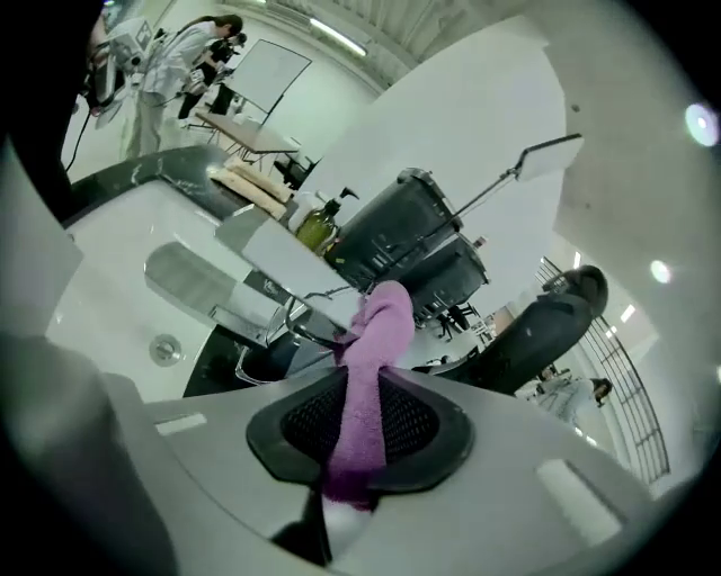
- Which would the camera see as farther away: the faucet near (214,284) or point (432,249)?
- point (432,249)
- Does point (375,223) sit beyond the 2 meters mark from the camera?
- no
